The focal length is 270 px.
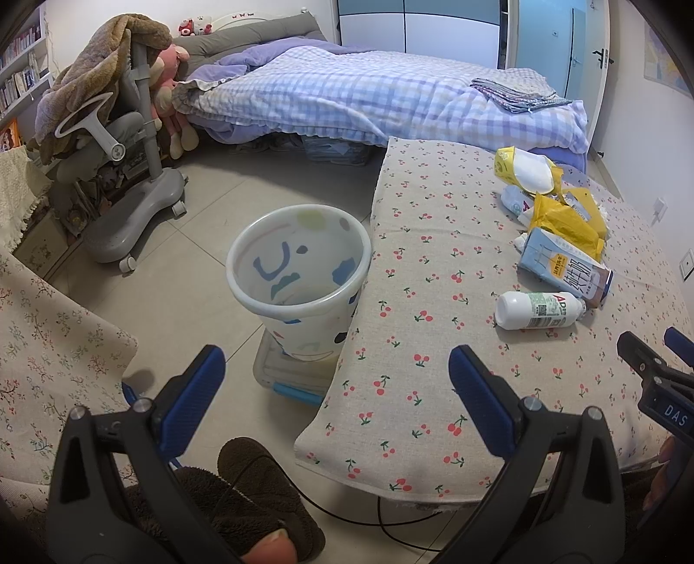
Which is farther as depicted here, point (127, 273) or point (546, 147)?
point (127, 273)

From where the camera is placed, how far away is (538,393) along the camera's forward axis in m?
0.17

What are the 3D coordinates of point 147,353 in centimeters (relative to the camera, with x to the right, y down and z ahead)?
(-51.3, 21.8, 56.8)

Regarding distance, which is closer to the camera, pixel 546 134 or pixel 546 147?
pixel 546 134

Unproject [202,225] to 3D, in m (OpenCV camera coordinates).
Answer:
(-0.494, -0.176, 0.887)

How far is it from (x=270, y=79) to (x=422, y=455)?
110.6cm

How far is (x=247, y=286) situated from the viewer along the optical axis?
36.1 centimetres

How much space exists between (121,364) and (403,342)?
589 millimetres

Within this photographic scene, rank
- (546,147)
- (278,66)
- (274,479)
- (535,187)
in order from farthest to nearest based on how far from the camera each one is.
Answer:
1. (278,66)
2. (546,147)
3. (274,479)
4. (535,187)

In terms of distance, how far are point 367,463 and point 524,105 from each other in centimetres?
65.6

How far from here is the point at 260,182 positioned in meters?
1.03

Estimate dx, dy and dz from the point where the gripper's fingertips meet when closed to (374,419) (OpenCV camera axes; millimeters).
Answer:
(31, 84, 62)

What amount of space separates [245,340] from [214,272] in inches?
10.33

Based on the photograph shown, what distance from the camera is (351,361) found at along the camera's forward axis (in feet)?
0.76

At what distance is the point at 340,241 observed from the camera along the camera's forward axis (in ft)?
1.32

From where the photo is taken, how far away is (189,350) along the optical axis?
576 millimetres

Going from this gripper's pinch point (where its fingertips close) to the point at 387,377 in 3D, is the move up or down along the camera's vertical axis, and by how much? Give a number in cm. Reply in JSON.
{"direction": "down", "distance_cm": 5.5}

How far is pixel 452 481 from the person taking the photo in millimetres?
144

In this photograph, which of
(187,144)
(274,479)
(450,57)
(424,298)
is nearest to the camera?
(424,298)

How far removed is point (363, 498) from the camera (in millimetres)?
360

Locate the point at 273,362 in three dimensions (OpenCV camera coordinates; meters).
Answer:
(-0.106, 0.151, 0.426)

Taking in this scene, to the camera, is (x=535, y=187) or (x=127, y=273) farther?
(x=127, y=273)

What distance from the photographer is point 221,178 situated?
1105 mm

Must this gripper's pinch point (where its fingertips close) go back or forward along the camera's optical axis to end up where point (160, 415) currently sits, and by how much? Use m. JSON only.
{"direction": "back", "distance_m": 0.073}

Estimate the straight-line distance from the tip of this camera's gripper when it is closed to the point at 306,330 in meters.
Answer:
0.20

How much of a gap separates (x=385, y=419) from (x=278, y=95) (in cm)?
95.2

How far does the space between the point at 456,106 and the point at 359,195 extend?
48.2 centimetres
